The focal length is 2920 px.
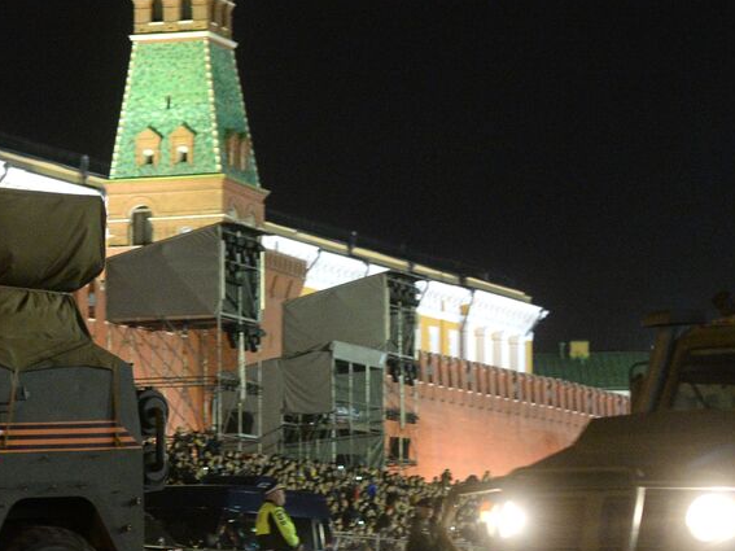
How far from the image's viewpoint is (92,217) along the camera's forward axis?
70.8 feet

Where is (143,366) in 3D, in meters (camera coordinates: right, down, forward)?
(-4.87, 1.97, 63.26)

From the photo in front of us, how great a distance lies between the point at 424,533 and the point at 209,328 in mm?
33515

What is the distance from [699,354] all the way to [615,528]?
70.7 inches

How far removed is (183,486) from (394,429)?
161 ft

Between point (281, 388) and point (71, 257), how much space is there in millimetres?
45324

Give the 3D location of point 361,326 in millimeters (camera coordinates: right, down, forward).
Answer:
(-157, 1225, 70744)

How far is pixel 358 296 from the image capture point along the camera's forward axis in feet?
234

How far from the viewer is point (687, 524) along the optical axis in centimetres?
1173

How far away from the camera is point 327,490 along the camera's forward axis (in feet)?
144

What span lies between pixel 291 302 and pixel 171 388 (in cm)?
916

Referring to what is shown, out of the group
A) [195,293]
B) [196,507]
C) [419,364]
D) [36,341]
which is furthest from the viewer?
[419,364]

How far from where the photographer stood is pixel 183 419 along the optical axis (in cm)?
6393

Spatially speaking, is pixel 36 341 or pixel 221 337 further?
pixel 221 337

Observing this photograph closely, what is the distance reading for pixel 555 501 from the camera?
12.2 metres

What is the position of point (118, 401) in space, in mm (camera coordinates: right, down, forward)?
(-1490, 753, 17411)

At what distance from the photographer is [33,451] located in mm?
16812

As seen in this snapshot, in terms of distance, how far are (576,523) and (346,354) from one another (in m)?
55.6

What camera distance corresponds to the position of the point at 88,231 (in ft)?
70.3

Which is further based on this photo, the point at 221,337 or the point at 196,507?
the point at 221,337

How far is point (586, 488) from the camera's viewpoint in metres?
12.1

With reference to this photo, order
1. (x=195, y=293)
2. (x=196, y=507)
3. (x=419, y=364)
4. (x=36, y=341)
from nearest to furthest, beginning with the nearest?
(x=36, y=341) < (x=196, y=507) < (x=195, y=293) < (x=419, y=364)
